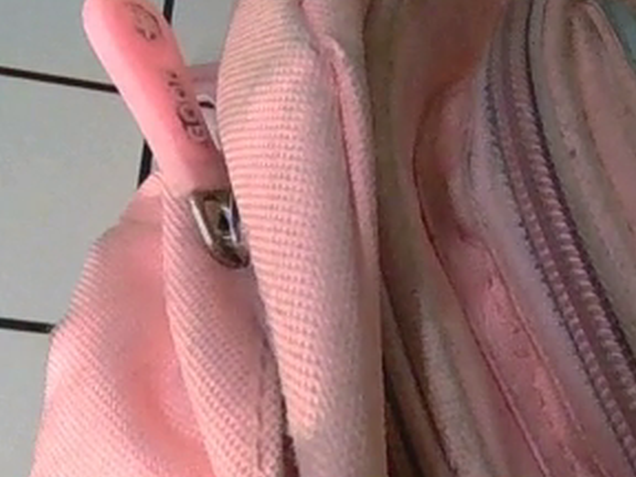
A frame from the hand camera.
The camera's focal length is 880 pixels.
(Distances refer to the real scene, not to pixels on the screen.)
The spot at pixel (x=418, y=383) and the spot at pixel (x=82, y=332): distance? Use a full sentence.
The spot at pixel (x=418, y=383) and the spot at pixel (x=82, y=332) sit about 4.2 cm from each other.
What is the distance between the spot at pixel (x=374, y=403) and the spot at pixel (x=420, y=122), measured point to point? Reply in plain English.
Straight-line distance, the spot at pixel (x=374, y=403) to the spot at pixel (x=420, y=122): 6.1 cm.
In this picture, how far from the camera is the spot at pixel (x=559, y=391)? Use a full sentence.
Looking through the camera, the spot at pixel (x=559, y=391) is about 11.9 cm away.
